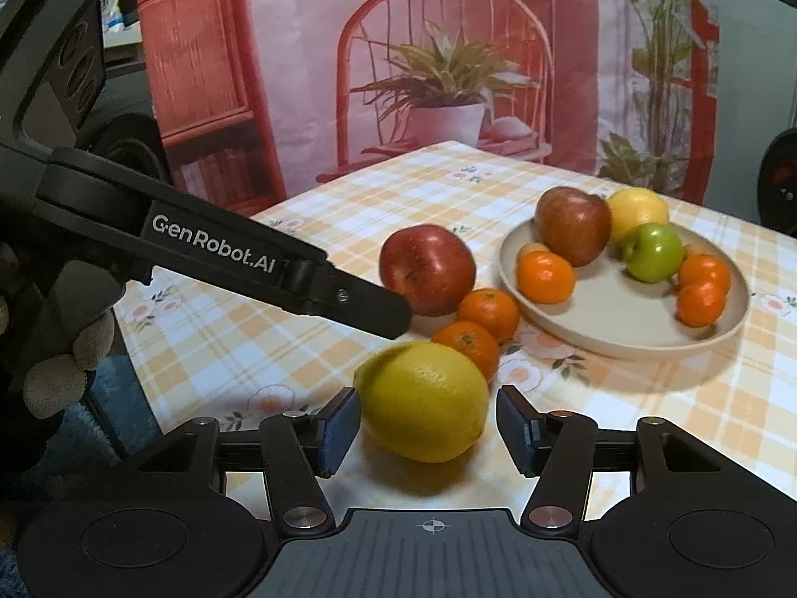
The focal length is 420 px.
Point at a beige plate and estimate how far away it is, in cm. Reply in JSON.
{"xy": [617, 316], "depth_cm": 26.6}
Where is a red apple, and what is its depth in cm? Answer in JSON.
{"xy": [427, 265], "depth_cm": 26.0}
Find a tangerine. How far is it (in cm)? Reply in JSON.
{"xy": [490, 308], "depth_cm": 24.6}
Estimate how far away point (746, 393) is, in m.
0.195
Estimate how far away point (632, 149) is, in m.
0.823
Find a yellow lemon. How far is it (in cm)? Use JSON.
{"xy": [424, 394], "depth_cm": 16.3}
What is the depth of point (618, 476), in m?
0.171
